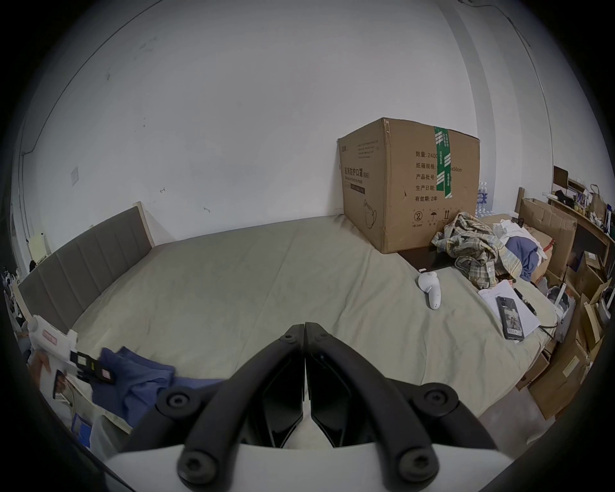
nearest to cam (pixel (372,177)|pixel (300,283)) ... Pixel (300,283).
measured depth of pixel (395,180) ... 554 millimetres.
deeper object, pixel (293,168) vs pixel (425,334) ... Pixel (293,168).
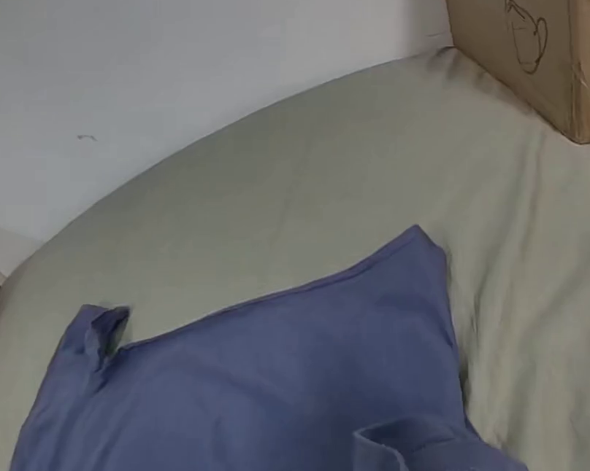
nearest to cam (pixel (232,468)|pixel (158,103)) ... Pixel (232,468).
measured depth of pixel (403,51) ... 953 millimetres.
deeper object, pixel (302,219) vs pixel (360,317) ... Pixel (302,219).
